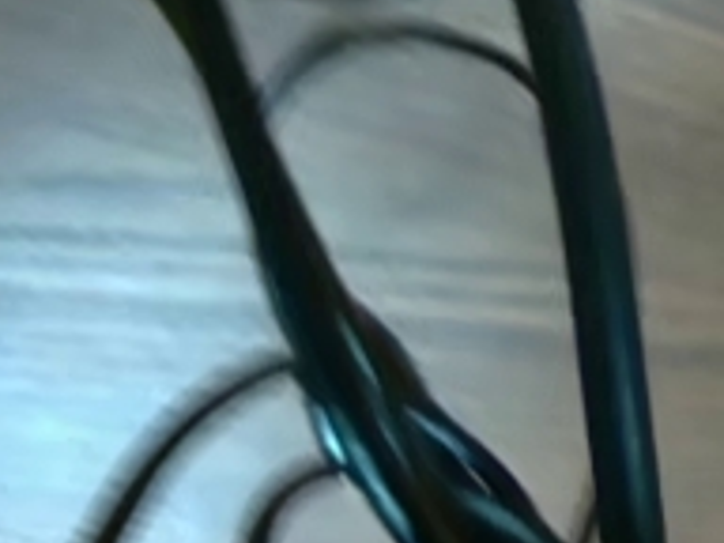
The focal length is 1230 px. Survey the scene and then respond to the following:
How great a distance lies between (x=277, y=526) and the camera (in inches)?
16.33

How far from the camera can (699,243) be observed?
373mm

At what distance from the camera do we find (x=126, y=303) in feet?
1.233

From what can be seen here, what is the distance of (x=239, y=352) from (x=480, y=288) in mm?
74

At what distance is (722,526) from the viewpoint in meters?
0.424

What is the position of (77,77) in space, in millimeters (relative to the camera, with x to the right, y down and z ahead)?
(-71, -50, 345)

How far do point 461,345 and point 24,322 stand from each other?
0.404 feet

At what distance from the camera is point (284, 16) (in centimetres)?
33.9

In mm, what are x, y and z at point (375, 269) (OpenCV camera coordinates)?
(5, -1, 374)

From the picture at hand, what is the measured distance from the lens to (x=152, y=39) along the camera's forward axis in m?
0.341

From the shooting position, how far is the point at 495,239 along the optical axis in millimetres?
370

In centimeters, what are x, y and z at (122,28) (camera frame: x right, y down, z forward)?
(-5.9, -6.2, 34.0)

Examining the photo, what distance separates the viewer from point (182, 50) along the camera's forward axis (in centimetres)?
34.1

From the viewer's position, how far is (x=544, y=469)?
16.08 inches

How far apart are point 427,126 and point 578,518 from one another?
0.497 ft
